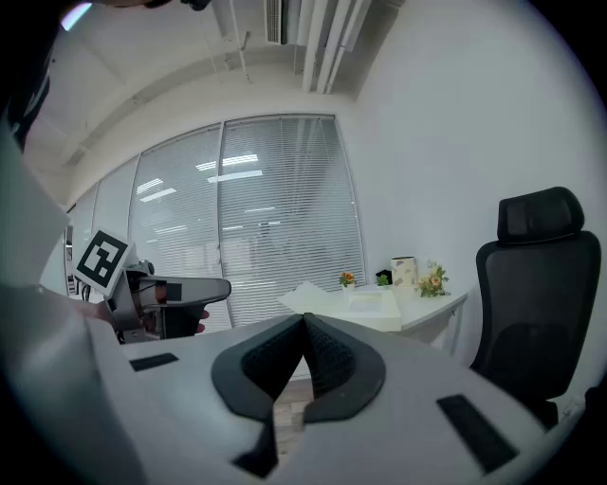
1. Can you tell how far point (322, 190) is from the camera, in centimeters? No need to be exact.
Around 111 centimeters.
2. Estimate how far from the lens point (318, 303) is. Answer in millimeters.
Roughly 696 millimeters from the viewpoint.
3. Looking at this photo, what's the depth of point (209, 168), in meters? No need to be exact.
Point (209, 168) sits about 0.99 meters away.
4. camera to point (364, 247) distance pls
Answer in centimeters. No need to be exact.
About 106 centimeters.
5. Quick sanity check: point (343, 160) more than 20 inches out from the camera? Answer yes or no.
Yes
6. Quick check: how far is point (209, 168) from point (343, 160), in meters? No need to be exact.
About 1.16 meters apart.
